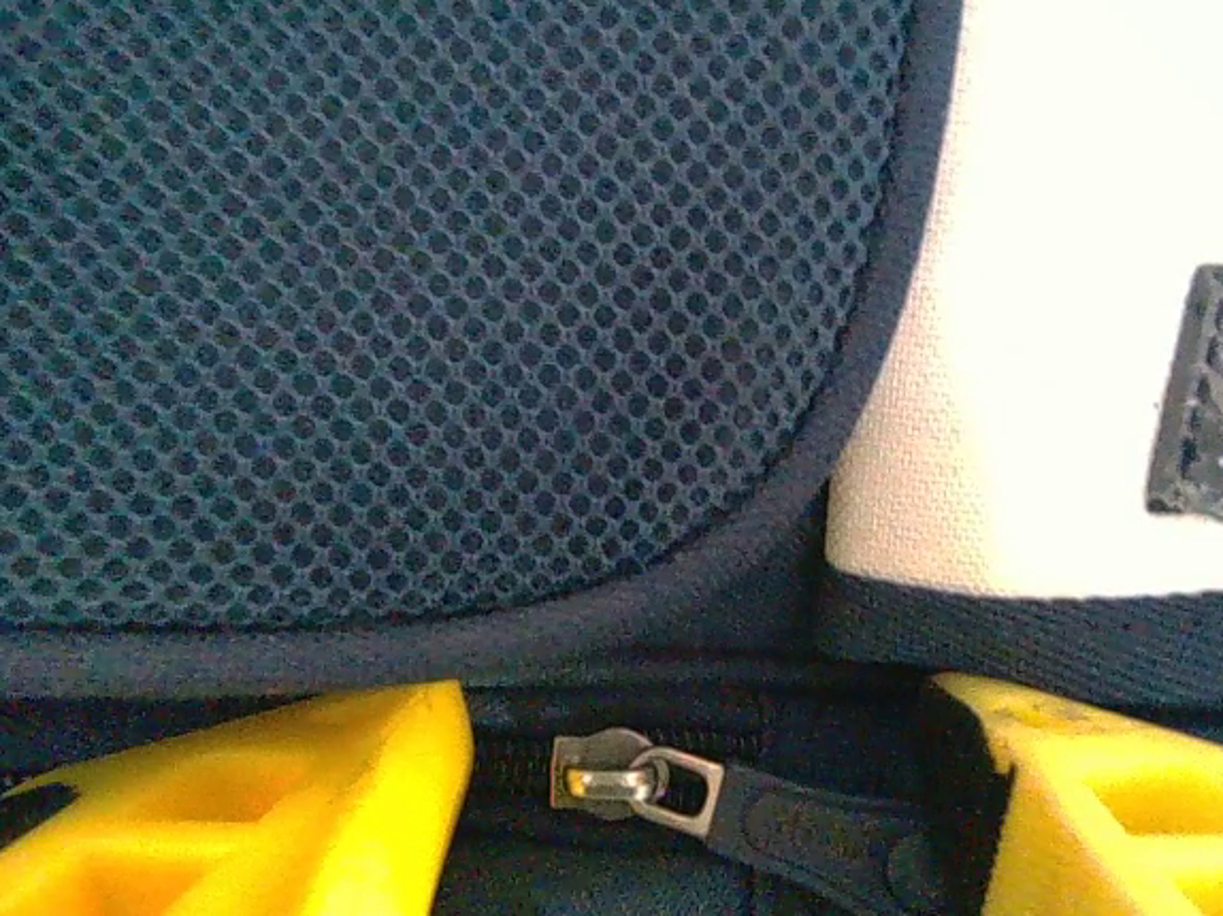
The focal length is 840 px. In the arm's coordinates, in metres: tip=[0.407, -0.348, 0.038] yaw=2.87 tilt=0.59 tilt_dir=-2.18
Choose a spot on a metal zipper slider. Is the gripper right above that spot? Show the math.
Metal zipper slider: at (614, 776)
Spot straight below the gripper: (682, 716)
Offset right in the picture ≈ -0.008 m
Offset up in the picture ≈ -0.004 m
Picture right, in the arm's axes = (cos(yaw), sin(yaw)) = (cos(2.87), sin(2.87)) = (-0.963, 0.268)
Picture up, in the arm's axes = (-sin(yaw), cos(yaw)) = (-0.268, -0.963)
Move = offset right × picture right + offset up × picture up = -0.008 × (-0.963, 0.268) + (-0.004) × (-0.268, -0.963) = (0.009, 0.002) m
Target = tip + move = (0.407, -0.348) + (0.009, 0.002) = (0.416, -0.346) m
Length of the move = √(0.009² + 0.002²) = 0.009 m
Lined up (within 0.02 m)? 0.009 < 0.02, so yes
